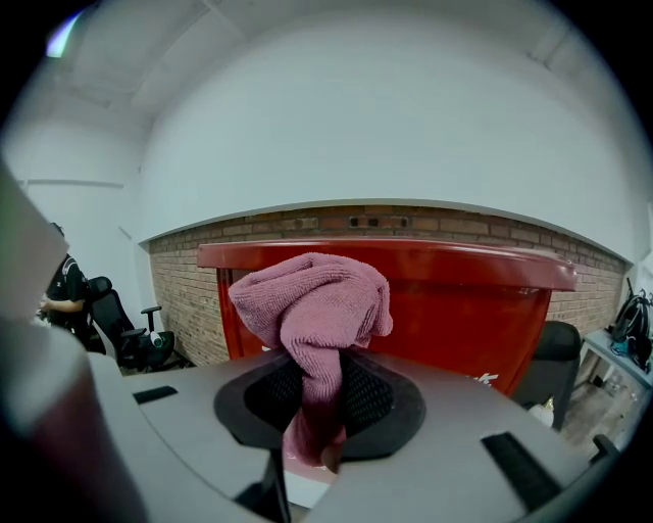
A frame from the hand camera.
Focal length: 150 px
Question: What's the distance to the spot at column 258, row 232 from the camera position? (in inches)
Answer: About 28.8 inches

Question: From where this photo was taken, how far away is the spot at column 233, row 210? (in inches)
Answer: About 24.3 inches

Question: So how far away from us is the spot at column 330, row 335 in this picture? (in inches)
Answer: About 2.8 inches

Question: Distance, the spot at column 212, row 189 to the spot at column 258, row 232? (in inches)
Answer: About 13.4 inches

Question: Where along the depth axis is the spot at column 192, row 249, counting from the camera? (in inches)
Answer: About 35.9 inches

Question: Give me the depth of the spot at column 237, row 275. (in inches)
Answer: About 5.4 inches

Question: Please compare the spot at column 212, row 189 and the spot at column 323, row 408 and say which is nearer to the camera.
Answer: The spot at column 323, row 408

